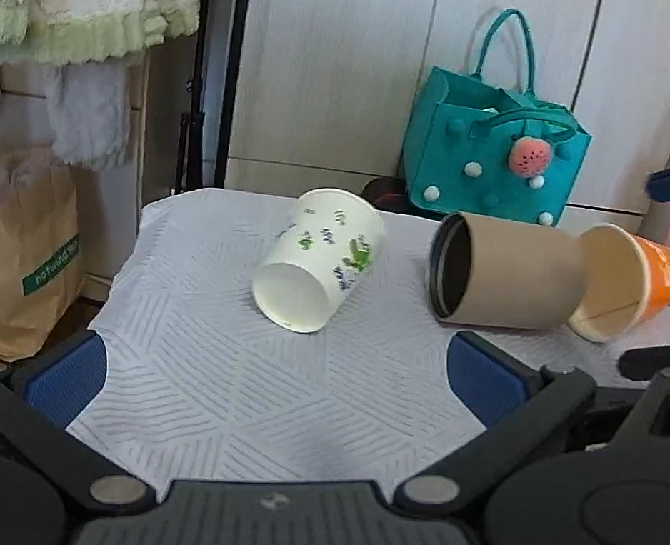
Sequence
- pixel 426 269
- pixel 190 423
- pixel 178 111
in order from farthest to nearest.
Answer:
pixel 178 111 → pixel 426 269 → pixel 190 423

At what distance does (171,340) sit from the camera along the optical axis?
292 mm

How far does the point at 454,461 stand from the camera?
71 mm

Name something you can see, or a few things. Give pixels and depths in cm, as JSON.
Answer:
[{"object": "orange paper cup", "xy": [629, 280], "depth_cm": 35.8}, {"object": "white cloth-covered table", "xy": [222, 399], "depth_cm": 26.9}, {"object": "teal felt bag", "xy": [493, 169], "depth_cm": 82.1}, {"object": "paper bag", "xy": [15, 255], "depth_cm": 78.9}, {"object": "rack", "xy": [196, 82], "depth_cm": 107.7}, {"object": "tan cylinder cup", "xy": [508, 280], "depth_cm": 33.0}]

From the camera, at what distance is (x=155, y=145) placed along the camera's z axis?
113.5cm

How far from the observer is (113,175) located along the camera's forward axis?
1.070 m

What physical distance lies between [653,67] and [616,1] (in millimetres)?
186

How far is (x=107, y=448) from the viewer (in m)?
0.220

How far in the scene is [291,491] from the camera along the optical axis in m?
0.063

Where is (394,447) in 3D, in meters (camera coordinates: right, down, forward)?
(0.032, 0.091, 0.267)

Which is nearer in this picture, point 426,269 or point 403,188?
point 426,269

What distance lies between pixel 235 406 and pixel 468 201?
26.94 inches

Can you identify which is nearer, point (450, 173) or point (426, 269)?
point (426, 269)

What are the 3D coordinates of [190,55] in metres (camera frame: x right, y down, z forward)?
(-0.316, -0.480, 1.081)

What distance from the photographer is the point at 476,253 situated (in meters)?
0.322

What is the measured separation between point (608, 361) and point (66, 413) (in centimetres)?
37.3

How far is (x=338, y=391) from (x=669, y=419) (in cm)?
21.9

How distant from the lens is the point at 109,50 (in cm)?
54.3
